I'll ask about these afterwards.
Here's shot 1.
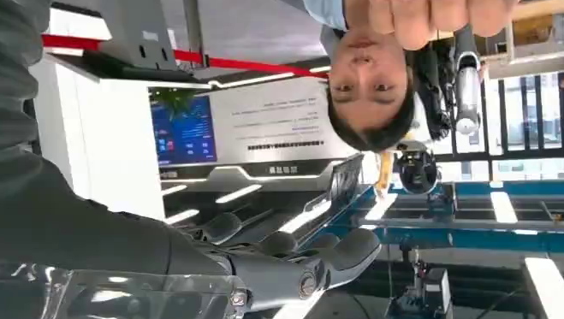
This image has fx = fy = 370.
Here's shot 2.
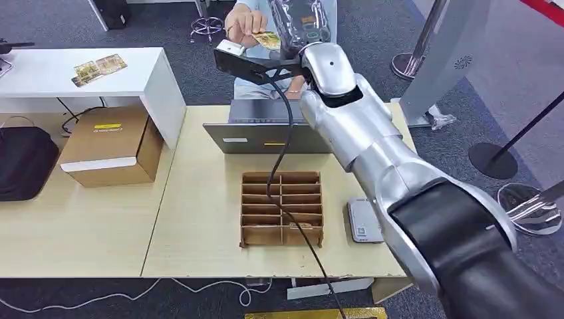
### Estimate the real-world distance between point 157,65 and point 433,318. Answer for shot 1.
~1.73 meters

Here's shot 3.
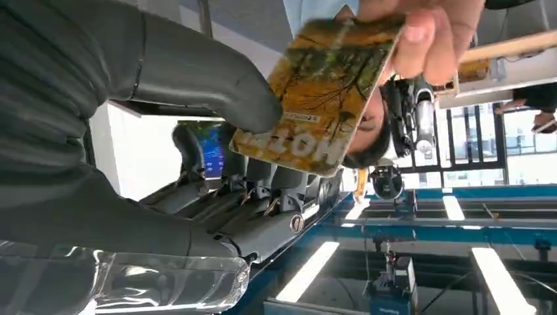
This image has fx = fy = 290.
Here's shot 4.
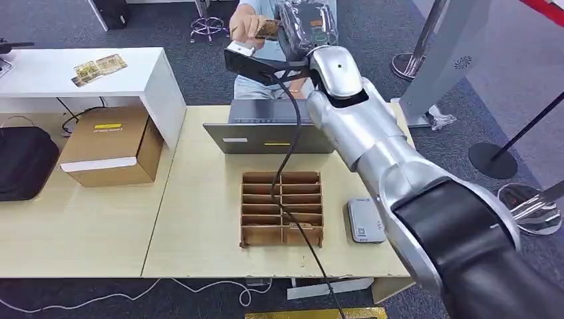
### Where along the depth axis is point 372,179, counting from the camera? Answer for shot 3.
~2.02 meters

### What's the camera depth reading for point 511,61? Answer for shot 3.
~2.17 meters

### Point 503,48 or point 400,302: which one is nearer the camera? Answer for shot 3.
point 400,302

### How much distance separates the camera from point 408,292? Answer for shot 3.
~1.79 meters

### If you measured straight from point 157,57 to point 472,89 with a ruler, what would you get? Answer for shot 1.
~1.39 meters

